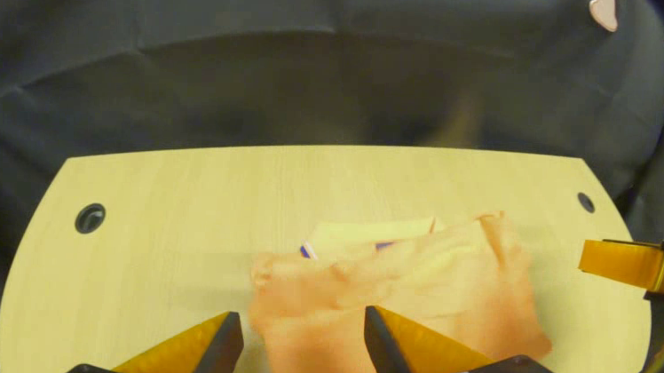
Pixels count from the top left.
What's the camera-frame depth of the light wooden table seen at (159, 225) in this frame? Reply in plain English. The light wooden table seen at (159, 225) lies at roughly 33 cm from the camera.
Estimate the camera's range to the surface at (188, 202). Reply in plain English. The distance from the camera to the surface at (188, 202) is 37 cm.
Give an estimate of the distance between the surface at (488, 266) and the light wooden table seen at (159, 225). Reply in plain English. A string stretched from the surface at (488, 266) to the light wooden table seen at (159, 225) would measure 43 cm.
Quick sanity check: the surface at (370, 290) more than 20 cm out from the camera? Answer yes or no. Yes
